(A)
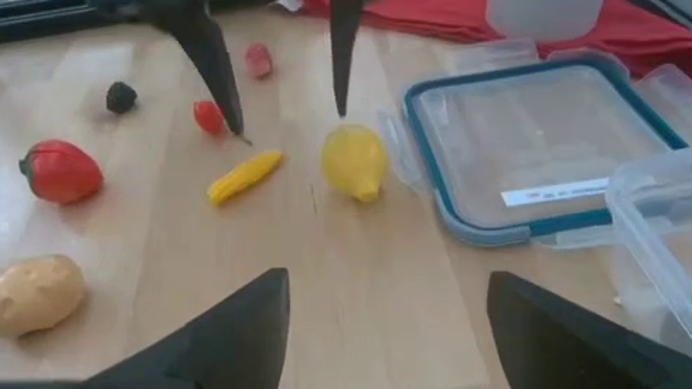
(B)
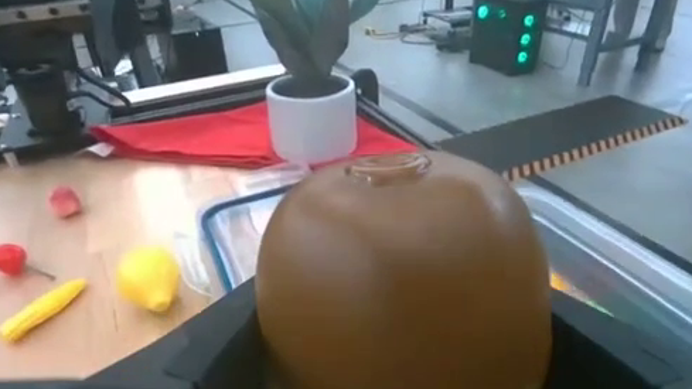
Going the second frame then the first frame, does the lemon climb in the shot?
yes
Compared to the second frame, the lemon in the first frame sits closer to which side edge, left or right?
right
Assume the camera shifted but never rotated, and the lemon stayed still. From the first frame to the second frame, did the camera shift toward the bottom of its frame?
no
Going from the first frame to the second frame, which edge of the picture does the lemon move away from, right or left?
right
